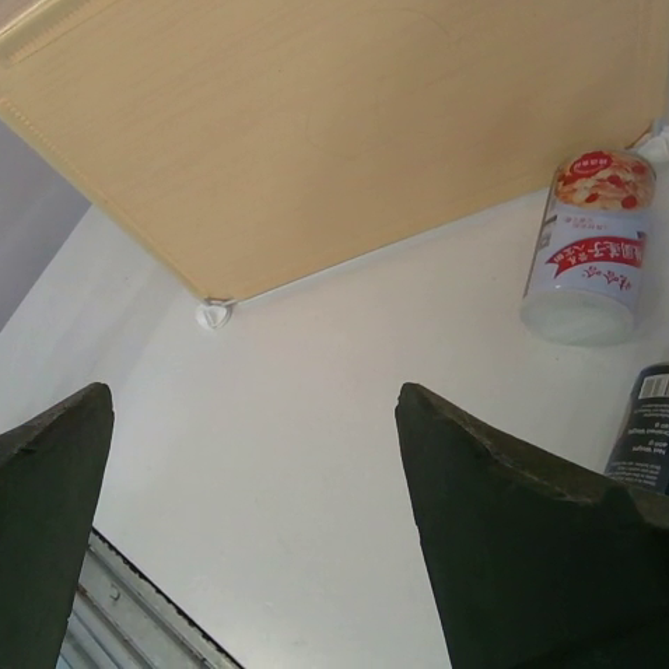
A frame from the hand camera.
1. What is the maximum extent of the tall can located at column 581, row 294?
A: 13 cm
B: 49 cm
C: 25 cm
A
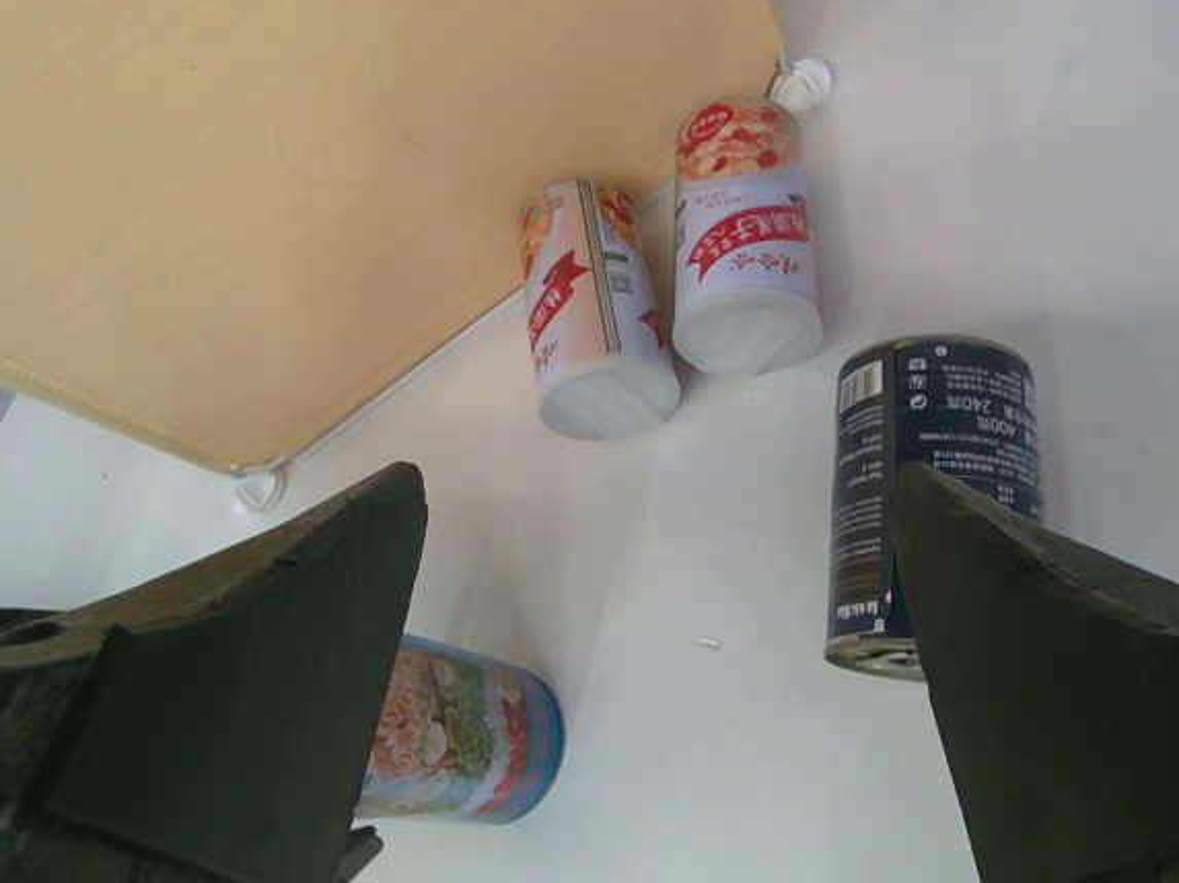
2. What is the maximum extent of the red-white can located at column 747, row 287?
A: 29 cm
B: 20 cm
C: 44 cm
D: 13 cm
D
